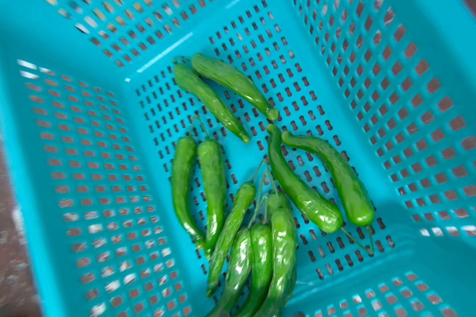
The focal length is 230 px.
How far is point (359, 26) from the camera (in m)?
0.145
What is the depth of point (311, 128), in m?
0.214
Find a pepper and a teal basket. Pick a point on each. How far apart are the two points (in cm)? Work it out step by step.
Pepper: pixel (217, 70), depth ~ 21.3 cm
Teal basket: pixel (464, 316), depth ~ 12.4 cm
Difference across the image ~ 22.1 cm
Depth difference = 21.3 - 12.4 = 8.9 cm
Total distance = sqrt(difference across the image**2 + depth difference**2) = sqrt(22.1**2 + 8.9**2) = 23.8 cm
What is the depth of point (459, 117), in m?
0.109
